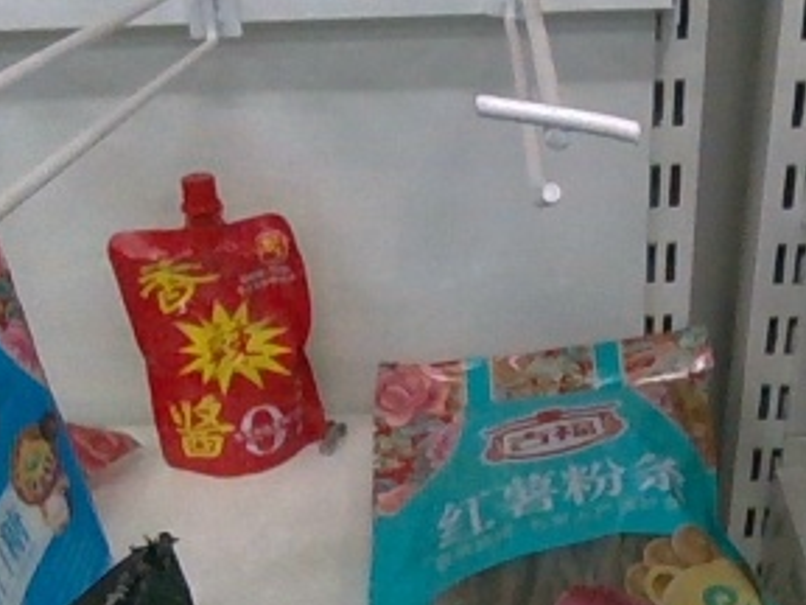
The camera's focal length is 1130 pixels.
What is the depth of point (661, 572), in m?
0.49
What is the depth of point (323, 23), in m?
0.58
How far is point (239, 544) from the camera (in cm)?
59.3
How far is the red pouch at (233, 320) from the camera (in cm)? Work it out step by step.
Real size ≈ 9.4 cm
Edge pixels: (139, 346), (309, 300)
Size in pixels = sqrt((309 - 139)^2 + (346 - 300)^2) = 176 px
Depth = focal length * real size / size in pixels = 1130 * 9.4 / 176 = 60.4 cm
